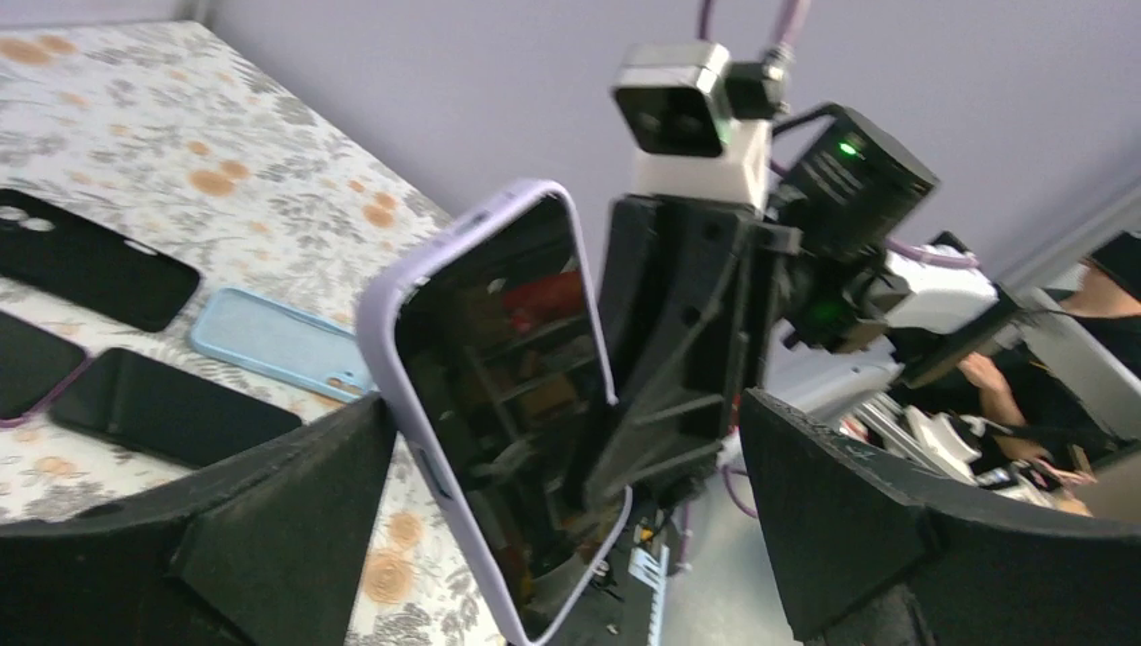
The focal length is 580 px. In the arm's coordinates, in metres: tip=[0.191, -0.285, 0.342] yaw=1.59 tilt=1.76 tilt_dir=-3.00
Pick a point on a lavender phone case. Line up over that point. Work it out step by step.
Lavender phone case: pixel (476, 225)
Going straight down, the gripper lands at: (503, 467)
Gap right in the picture ≈ -0.041 m
Gap up in the picture ≈ 0.020 m
Picture right, in the arm's axes = (cos(yaw), sin(yaw)) = (cos(1.59), sin(1.59)) = (-0.019, 1.000)
Picture up, in the arm's axes = (-sin(yaw), cos(yaw)) = (-1.000, -0.019)
Move = gap right × picture right + gap up × picture up = -0.041 × (-0.019, 1.000) + 0.020 × (-1.000, -0.019) = (-0.019, -0.041) m
Target = tip + move = (0.191, -0.285) + (-0.019, -0.041) = (0.172, -0.326) m
Distance to move = √((-0.019)² + (-0.041)²) = 0.045 m
Lined up to begin with (within 0.02 m)? 0.045 ≥ 0.02, so no
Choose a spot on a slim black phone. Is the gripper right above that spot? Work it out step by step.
Slim black phone: pixel (136, 403)
Going straight down, the gripper lands at: (503, 467)
Gap right in the picture ≈ -0.150 m
Gap up in the picture ≈ 0.178 m
Picture right, in the arm's axes = (cos(yaw), sin(yaw)) = (cos(1.59), sin(1.59)) = (-0.019, 1.000)
Picture up, in the arm's axes = (-sin(yaw), cos(yaw)) = (-1.000, -0.019)
Move = gap right × picture right + gap up × picture up = -0.150 × (-0.019, 1.000) + 0.178 × (-1.000, -0.019) = (-0.175, -0.153) m
Target = tip + move = (0.191, -0.285) + (-0.175, -0.153) = (0.016, -0.438) m
Distance to move = √((-0.175)² + (-0.153)²) = 0.232 m
Lined up (within 0.02 m)? 0.232 ≥ 0.02, so no
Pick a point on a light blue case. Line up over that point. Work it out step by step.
Light blue case: pixel (250, 333)
Going straight down, the gripper lands at: (503, 467)
Gap right in the picture ≈ -0.117 m
Gap up in the picture ≈ 0.286 m
Picture right, in the arm's axes = (cos(yaw), sin(yaw)) = (cos(1.59), sin(1.59)) = (-0.019, 1.000)
Picture up, in the arm's axes = (-sin(yaw), cos(yaw)) = (-1.000, -0.019)
Move = gap right × picture right + gap up × picture up = -0.117 × (-0.019, 1.000) + 0.286 × (-1.000, -0.019) = (-0.284, -0.122) m
Target = tip + move = (0.191, -0.285) + (-0.284, -0.122) = (-0.093, -0.407) m
Distance to move = √((-0.284)² + (-0.122)²) = 0.309 m
Lined up to begin with (within 0.02 m)? 0.309 ≥ 0.02, so no
